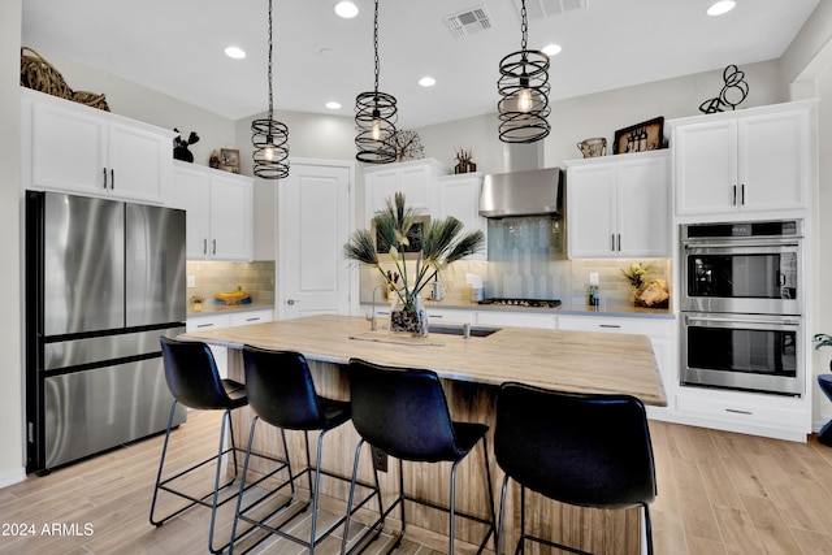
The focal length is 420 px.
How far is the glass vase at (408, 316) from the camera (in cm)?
228.7
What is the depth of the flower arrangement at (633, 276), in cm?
402.7
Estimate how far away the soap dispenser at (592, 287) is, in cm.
425.4
